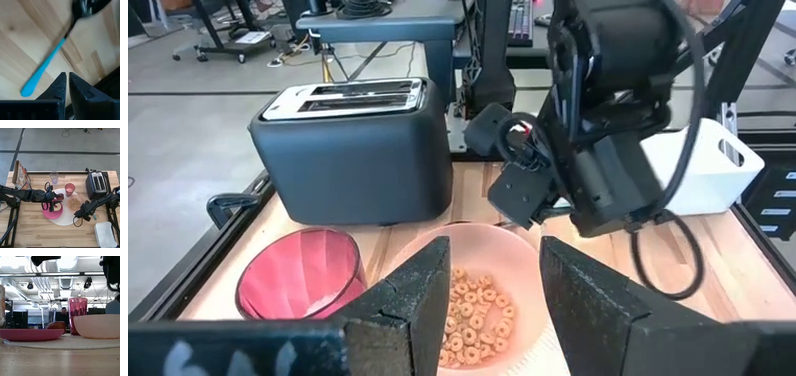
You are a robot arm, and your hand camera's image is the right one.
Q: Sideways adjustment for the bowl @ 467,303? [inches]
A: 0.3 in left.
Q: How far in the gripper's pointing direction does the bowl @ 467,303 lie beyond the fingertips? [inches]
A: 8.8 in.
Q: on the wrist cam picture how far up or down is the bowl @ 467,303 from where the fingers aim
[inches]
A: 7.8 in down.
